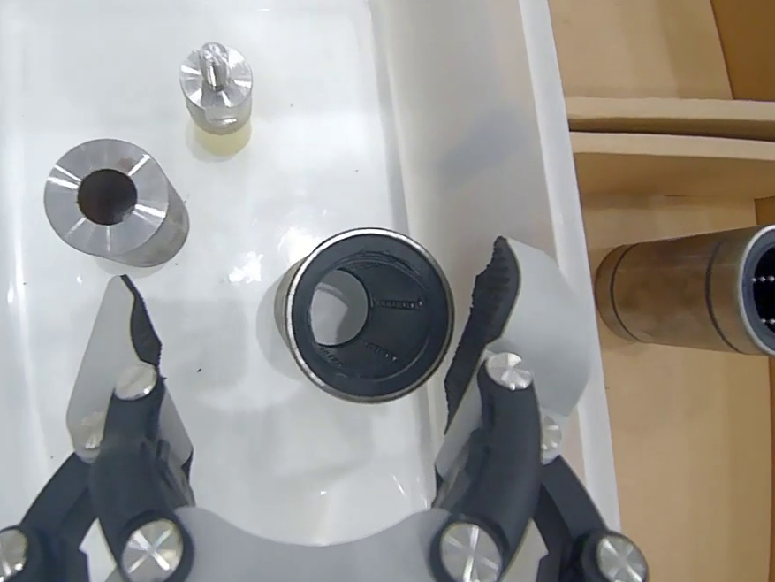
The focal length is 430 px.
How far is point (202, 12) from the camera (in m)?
0.194
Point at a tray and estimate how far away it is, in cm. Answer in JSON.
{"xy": [529, 78], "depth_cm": 10.9}
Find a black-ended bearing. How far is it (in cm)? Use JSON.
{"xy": [361, 325], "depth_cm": 19.4}
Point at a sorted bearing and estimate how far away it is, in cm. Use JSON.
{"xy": [717, 293], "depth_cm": 15.3}
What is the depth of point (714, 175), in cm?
18.4
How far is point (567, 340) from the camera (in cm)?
8.7
